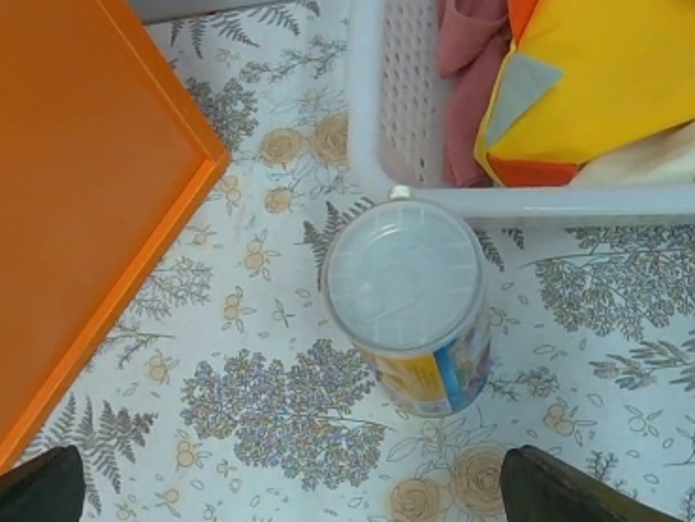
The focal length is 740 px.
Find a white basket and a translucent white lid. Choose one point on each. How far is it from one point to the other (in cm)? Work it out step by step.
White basket: at (396, 91), depth ≈ 38.7 cm
Translucent white lid: at (405, 285), depth ≈ 29.4 cm
Gap in the image plane ≈ 11.3 cm
Depth gap = 38.7 − 29.4 = 9.3 cm
Straight-line distance = √(gap in the image plane² + depth gap²) = √(11.3² + 9.3²) = 14.6 cm
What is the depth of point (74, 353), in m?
0.479
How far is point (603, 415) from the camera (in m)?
0.396
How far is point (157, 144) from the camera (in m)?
0.438
